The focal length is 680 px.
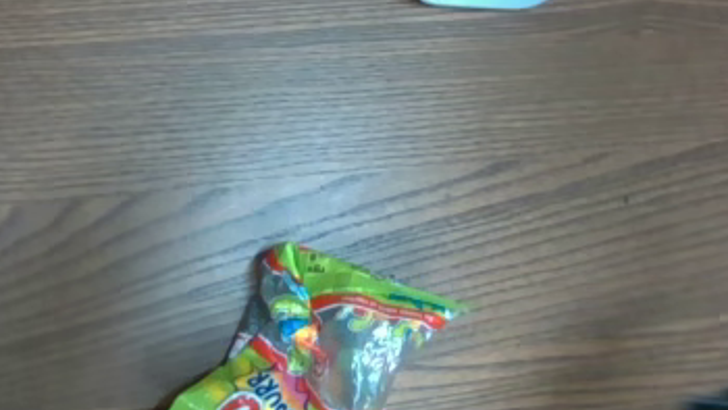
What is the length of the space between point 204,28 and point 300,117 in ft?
0.26

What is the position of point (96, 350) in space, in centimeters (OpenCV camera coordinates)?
(-15.4, 8.4, 37.4)

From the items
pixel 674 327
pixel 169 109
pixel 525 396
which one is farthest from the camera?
pixel 674 327

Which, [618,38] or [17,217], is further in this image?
[618,38]

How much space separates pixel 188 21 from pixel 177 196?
0.11m

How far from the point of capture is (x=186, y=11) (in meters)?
0.41

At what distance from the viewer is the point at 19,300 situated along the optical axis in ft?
1.20

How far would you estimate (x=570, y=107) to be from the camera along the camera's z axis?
18.43 inches

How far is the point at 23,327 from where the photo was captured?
36.6cm

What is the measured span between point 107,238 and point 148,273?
0.03 metres

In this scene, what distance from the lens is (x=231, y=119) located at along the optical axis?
409 millimetres

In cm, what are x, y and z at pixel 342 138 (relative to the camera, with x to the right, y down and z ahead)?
(-1.4, -4.1, 42.5)

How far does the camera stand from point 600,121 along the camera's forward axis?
0.47 m

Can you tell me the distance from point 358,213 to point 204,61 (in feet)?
0.43

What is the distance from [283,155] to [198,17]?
0.10 meters

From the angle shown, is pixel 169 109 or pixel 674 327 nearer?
pixel 169 109

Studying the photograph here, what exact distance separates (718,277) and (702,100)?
12.5cm

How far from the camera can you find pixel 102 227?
38.3 cm

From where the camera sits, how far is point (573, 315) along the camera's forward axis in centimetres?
45.2

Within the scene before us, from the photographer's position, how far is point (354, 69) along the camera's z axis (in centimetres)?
43.2

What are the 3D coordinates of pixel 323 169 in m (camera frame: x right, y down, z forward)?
(-0.026, -0.021, 0.420)

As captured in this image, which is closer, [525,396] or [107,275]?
[107,275]

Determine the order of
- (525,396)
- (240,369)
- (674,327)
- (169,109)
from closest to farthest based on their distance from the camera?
(240,369) < (169,109) < (525,396) < (674,327)
